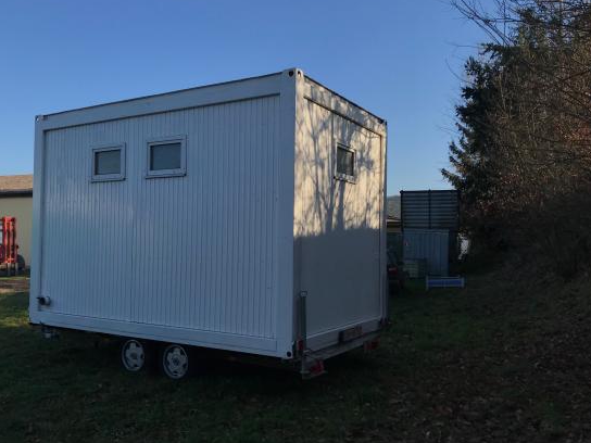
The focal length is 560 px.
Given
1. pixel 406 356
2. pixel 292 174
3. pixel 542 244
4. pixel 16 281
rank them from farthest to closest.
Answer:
pixel 16 281 → pixel 542 244 → pixel 406 356 → pixel 292 174

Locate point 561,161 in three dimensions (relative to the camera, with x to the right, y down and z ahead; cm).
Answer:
(272, -62, 583)

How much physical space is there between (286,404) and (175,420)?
1148mm

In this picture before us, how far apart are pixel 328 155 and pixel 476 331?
5.49 metres

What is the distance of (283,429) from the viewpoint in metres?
5.20

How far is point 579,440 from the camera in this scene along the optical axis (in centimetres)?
477

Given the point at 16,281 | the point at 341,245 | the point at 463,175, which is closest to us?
the point at 341,245

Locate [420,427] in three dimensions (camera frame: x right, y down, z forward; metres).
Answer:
(1.18, 1.94, 5.29)

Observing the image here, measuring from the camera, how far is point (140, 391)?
623 cm

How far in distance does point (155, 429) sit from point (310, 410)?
1.52 m

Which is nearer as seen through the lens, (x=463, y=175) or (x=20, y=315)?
(x=20, y=315)

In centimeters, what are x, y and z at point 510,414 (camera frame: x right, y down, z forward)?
(213, 192, 561)

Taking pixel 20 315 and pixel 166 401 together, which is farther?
pixel 20 315

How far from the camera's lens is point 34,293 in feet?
24.8

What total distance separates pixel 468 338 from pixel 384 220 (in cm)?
317

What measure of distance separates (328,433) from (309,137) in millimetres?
2875

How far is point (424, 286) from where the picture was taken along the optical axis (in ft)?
58.6

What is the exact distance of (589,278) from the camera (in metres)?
12.1

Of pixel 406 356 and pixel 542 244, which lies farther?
pixel 542 244

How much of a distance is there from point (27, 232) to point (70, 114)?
953 inches

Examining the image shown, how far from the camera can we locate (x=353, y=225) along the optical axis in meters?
6.84

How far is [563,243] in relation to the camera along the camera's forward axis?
13781 mm

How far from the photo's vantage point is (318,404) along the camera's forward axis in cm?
588
